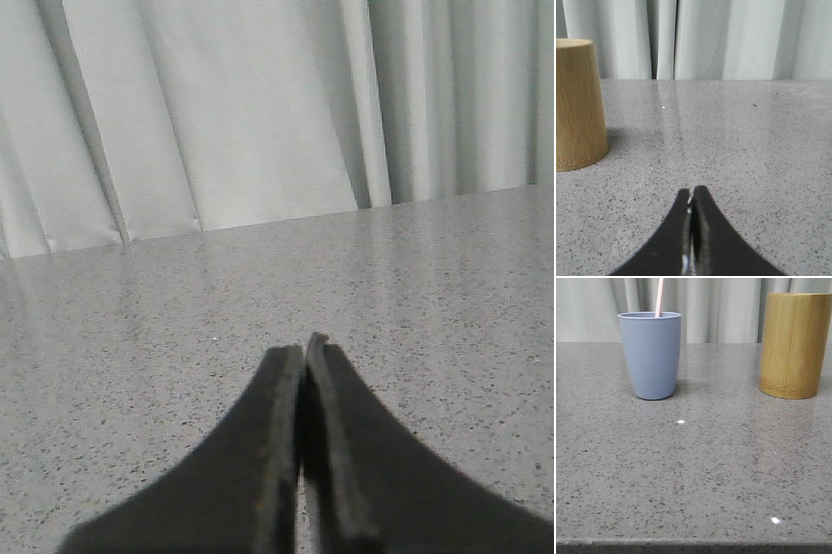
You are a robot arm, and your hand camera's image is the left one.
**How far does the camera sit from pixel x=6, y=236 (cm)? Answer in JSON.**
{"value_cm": 69.6}

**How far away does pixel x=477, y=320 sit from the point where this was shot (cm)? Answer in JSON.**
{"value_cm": 37.0}

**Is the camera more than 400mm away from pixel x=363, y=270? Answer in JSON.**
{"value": true}

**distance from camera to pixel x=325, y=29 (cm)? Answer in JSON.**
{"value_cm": 64.0}

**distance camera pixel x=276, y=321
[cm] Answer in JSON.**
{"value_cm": 41.4}

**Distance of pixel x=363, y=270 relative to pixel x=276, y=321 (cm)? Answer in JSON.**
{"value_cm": 11.2}

